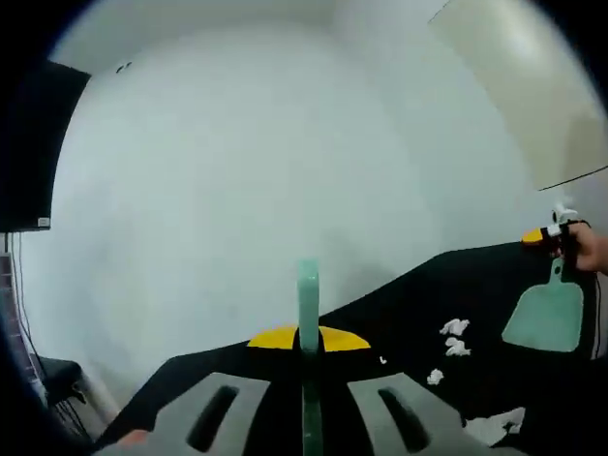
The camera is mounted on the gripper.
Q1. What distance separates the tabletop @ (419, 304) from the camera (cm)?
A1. 42.2 centimeters

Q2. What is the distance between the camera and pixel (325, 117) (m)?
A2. 0.737 meters

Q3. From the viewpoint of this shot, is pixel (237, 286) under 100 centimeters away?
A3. yep

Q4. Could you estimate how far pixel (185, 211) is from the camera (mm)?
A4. 572 millimeters

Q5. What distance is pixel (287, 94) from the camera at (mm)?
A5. 708 millimeters

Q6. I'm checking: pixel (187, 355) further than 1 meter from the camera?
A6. nope

